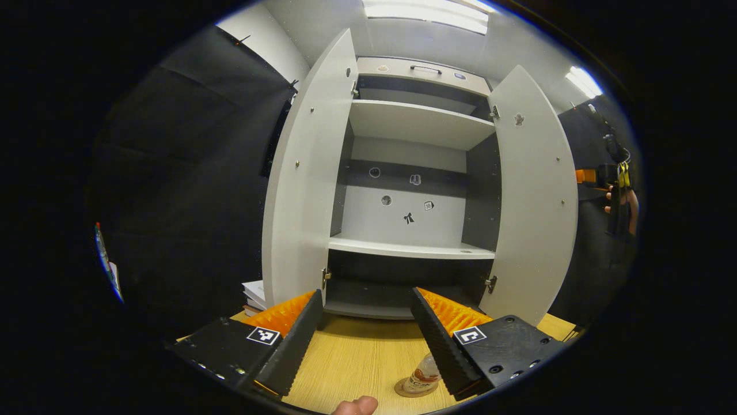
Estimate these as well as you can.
What's the distance from my viewpoint to the point at (420, 284)? Tell me briefly.
674mm.
Any idea how far the point at (378, 275) is from the white cabinet at (411, 222)? Tell me briefly.
Approximately 272mm.
I want to know how far the white cabinet at (411, 222) is from the camera. Tell me briefly.
703mm.
Roughly how far is the point at (341, 346) from the point at (276, 297) in the actual scene? Tell me briefly.
Somewhere around 395mm.
Could you work out the distance between the point at (420, 284) and the point at (369, 76)? Tell me briefly.
Roughly 881mm.
Does the camera see the point at (378, 275) at a greater distance than the point at (276, 297)?
Yes.
Tell me if the point at (376, 165) is farther away than the point at (369, 76).
Yes.
distance from camera to the point at (341, 346)? Tell me briefly.
Around 382mm.
